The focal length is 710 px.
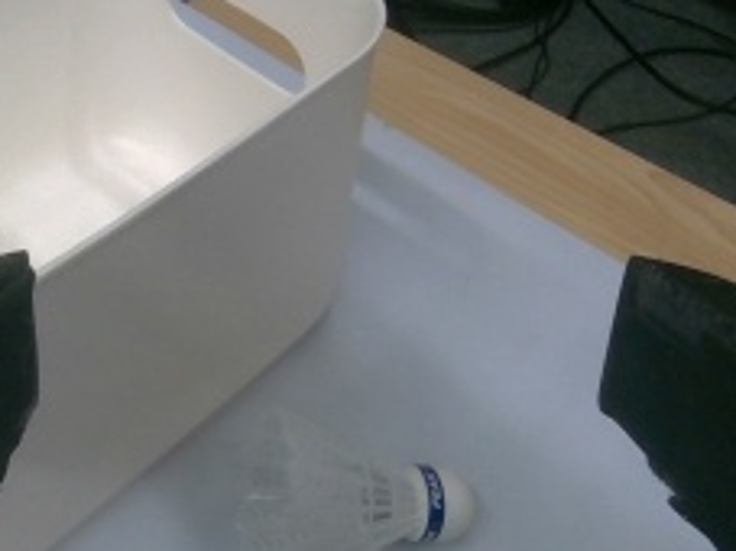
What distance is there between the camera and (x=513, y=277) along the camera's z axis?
0.34m

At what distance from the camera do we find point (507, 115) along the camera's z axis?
44.2 centimetres

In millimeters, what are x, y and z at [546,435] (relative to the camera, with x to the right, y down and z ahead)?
(68, 63, 294)

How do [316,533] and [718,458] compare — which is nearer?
[718,458]

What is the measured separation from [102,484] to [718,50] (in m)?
1.63

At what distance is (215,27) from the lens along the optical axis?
1.459ft

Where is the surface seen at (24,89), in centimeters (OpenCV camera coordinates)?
(-16.1, -8.8, 30.8)

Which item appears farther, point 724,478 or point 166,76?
point 166,76

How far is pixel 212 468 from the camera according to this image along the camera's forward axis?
0.877ft

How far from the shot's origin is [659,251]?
15.23 inches

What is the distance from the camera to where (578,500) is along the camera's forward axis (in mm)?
280

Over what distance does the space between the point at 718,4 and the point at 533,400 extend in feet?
5.38

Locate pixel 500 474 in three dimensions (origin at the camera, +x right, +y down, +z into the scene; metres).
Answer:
(0.049, 0.076, 0.282)

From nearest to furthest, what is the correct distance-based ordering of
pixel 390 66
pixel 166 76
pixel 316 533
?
1. pixel 316 533
2. pixel 166 76
3. pixel 390 66

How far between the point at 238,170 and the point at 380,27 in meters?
0.06

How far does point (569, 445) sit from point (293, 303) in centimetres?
12.2

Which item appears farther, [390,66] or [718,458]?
[390,66]

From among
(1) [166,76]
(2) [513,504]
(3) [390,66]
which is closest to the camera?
(2) [513,504]

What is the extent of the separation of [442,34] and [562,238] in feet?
4.15

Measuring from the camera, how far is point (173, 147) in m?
0.34

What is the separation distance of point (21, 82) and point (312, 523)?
0.772 ft

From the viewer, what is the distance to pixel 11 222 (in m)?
0.32

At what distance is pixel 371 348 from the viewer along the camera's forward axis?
1.013 ft
